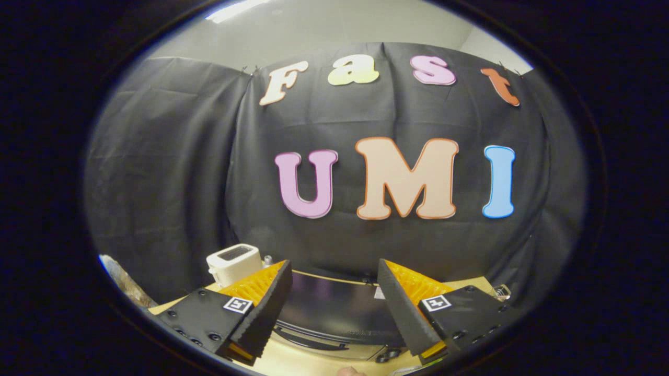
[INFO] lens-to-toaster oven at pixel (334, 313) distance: 392 mm
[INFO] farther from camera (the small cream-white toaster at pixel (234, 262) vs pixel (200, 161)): Pixel (200, 161)
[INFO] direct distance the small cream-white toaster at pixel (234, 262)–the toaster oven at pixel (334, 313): 367 mm
